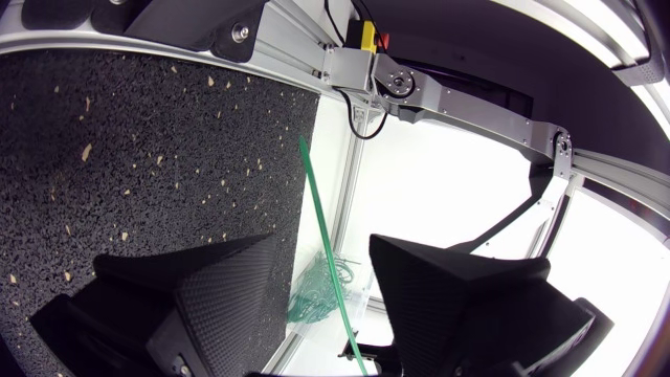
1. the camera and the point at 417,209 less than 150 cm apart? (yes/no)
yes
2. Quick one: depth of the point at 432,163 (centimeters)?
69.1
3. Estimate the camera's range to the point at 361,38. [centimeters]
45.9
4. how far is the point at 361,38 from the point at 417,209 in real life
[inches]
21.5
